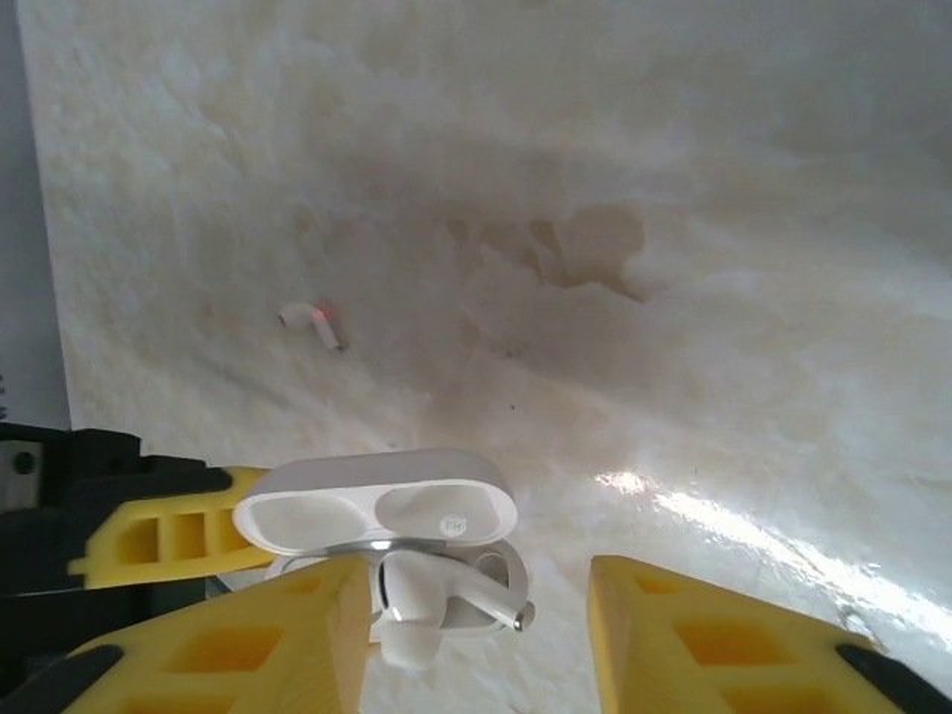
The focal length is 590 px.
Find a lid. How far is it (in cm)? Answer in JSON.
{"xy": [435, 494], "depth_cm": 11.7}
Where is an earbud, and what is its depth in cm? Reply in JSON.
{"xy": [418, 583], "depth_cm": 11.9}
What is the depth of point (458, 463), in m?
0.118
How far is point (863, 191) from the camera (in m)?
0.135
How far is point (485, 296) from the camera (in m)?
0.212
